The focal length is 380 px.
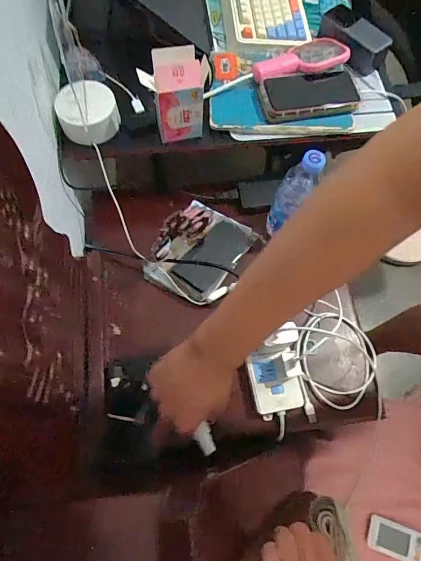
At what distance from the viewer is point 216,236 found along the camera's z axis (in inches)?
26.66

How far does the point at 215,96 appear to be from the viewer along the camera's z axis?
1.991ft

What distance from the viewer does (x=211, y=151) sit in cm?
61.9

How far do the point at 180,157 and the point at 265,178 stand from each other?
0.506 ft

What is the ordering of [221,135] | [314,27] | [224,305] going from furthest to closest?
[314,27], [221,135], [224,305]

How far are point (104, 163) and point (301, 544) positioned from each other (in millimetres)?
570

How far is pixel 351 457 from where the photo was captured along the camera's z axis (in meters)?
0.659

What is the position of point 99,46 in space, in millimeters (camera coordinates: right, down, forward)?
(-193, -404, 649)

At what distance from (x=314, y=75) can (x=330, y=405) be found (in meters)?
0.534

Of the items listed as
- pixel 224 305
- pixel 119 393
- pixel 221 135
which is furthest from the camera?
pixel 221 135

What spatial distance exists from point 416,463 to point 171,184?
2.153 feet

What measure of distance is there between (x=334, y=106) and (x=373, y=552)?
71.3 centimetres

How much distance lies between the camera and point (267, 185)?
66.7 centimetres

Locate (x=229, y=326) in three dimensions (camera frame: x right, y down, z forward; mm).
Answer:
(19, 45, 371)

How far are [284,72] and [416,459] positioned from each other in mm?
703

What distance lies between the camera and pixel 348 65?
620 millimetres

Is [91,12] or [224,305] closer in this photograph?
[224,305]

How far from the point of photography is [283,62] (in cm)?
60.5

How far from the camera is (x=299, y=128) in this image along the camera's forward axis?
1.989 feet

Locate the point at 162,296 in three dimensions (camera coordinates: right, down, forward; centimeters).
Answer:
(-8.1, 2.7, 62.8)

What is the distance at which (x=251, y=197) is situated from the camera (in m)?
0.678

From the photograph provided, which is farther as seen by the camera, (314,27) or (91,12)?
(314,27)
